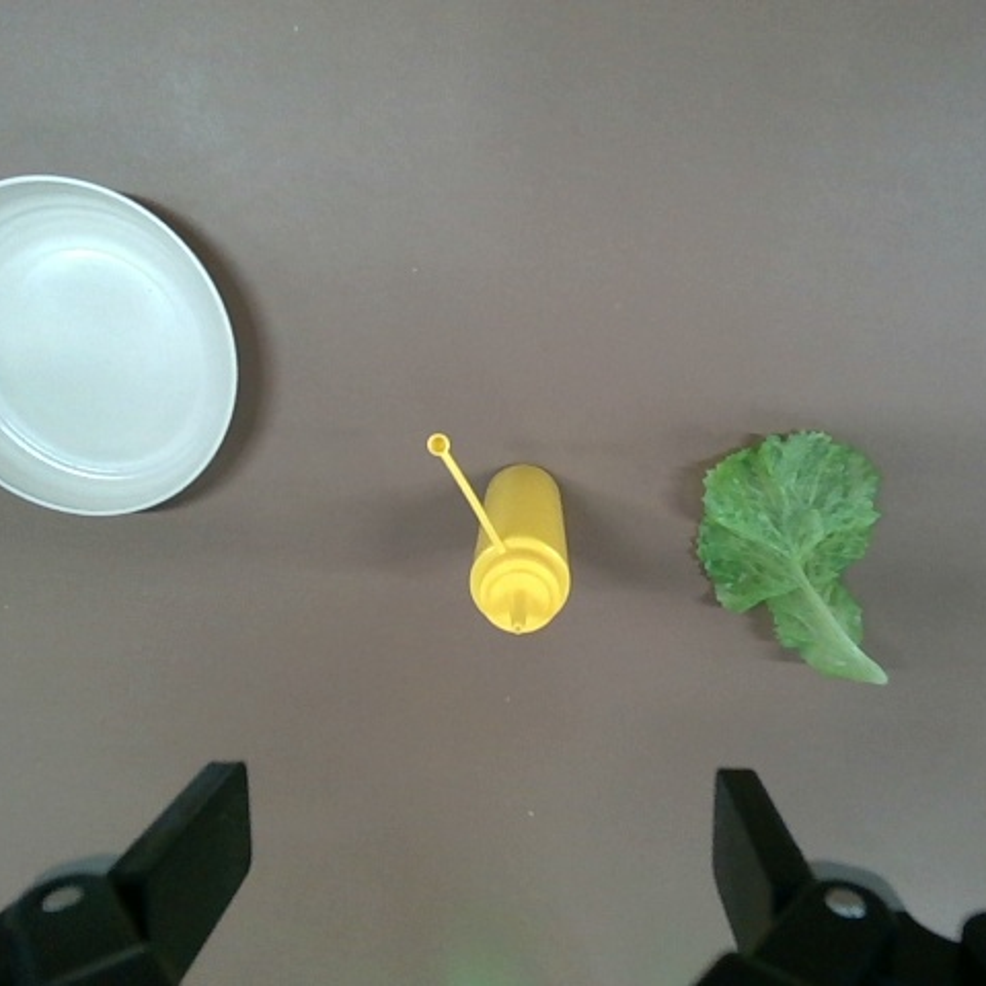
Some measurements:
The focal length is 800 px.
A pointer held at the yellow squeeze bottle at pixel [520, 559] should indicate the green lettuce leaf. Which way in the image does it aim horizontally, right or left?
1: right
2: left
1

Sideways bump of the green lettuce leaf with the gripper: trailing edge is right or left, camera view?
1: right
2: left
2

